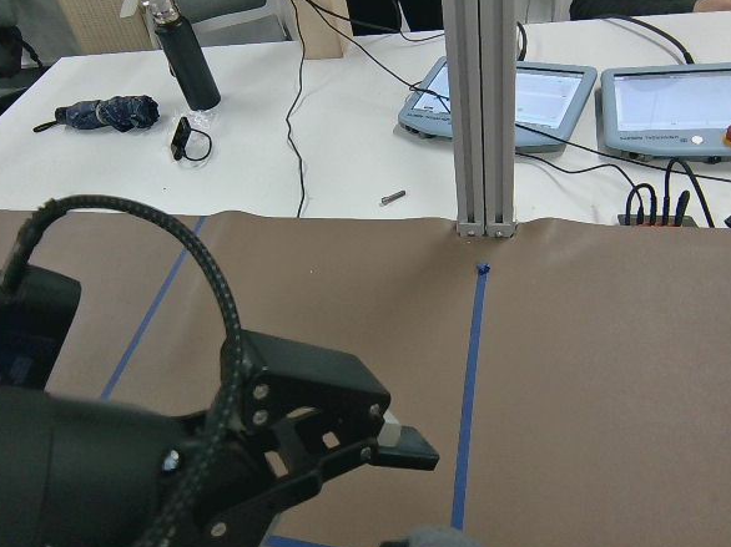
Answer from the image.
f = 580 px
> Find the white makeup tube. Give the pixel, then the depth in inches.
Can't see any white makeup tube
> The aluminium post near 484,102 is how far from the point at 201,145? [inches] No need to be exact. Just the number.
29
